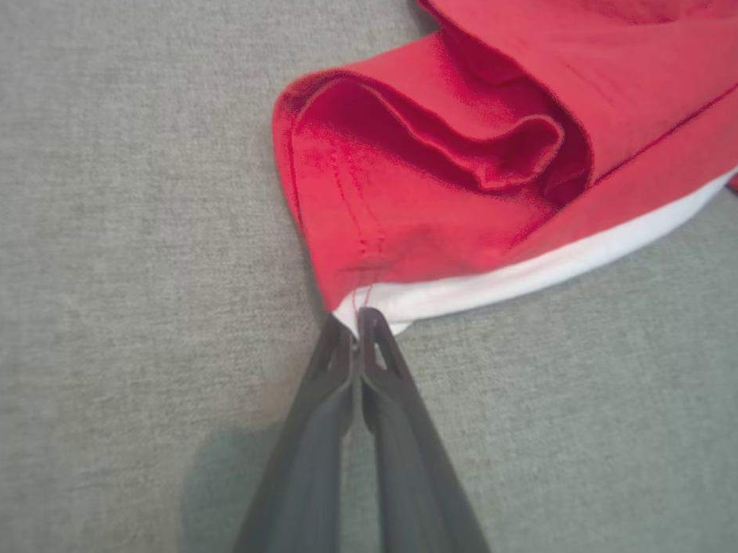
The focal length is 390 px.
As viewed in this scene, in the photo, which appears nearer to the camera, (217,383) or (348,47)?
(217,383)

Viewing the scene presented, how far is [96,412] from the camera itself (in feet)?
0.268

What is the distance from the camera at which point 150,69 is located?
0.375 ft

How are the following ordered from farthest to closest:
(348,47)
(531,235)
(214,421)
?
(348,47), (531,235), (214,421)

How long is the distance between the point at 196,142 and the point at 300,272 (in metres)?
0.048

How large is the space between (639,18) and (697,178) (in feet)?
0.199

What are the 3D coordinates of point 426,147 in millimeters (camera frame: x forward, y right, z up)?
(115, 17, 38)

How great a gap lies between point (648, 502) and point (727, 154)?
11.7 cm

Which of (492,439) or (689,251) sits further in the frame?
(689,251)

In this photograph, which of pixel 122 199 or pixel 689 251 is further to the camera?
pixel 689 251

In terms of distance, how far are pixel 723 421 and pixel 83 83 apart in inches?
9.27

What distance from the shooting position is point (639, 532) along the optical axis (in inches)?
4.44

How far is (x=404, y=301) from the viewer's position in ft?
0.353

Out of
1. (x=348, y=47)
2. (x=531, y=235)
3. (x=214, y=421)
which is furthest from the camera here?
(x=348, y=47)

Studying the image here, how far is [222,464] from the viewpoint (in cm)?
8.6

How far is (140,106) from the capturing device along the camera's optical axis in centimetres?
10.9

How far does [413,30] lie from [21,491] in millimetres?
185

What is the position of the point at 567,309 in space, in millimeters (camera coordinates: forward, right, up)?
(127, 65, -11)

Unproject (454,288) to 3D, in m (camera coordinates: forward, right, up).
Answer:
(0.112, 0.025, -0.004)

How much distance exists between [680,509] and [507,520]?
0.067m

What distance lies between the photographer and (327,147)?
4.60 inches

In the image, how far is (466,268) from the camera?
0.109 m

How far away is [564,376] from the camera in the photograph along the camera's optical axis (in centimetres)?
11.9
